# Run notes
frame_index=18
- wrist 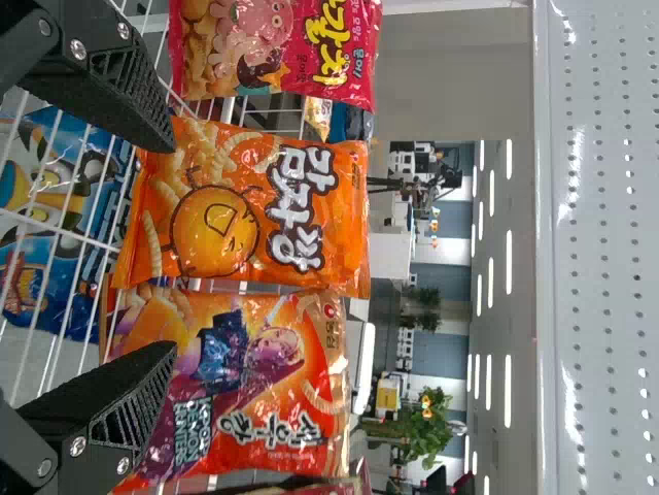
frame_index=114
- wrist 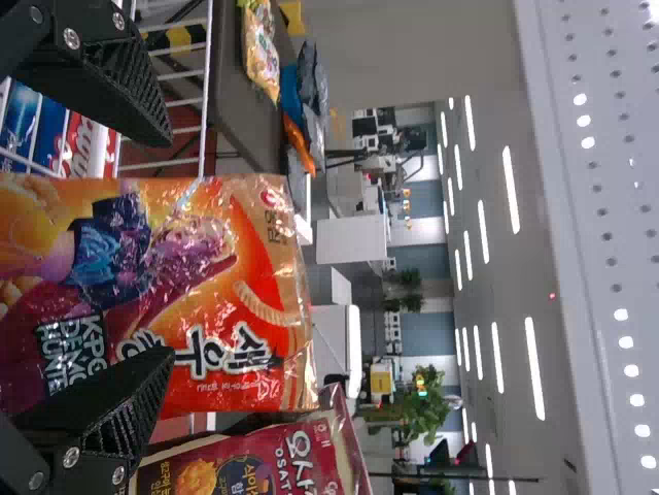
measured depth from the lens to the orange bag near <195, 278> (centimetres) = 25
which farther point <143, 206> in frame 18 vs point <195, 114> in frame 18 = point <195, 114> in frame 18
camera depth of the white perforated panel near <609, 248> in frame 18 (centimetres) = 36
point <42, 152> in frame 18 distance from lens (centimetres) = 40
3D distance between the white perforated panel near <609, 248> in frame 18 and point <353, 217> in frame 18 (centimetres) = 23
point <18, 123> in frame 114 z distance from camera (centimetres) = 30
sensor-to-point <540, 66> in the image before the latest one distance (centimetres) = 42
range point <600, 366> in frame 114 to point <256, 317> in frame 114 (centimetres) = 21
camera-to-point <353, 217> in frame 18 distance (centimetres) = 39
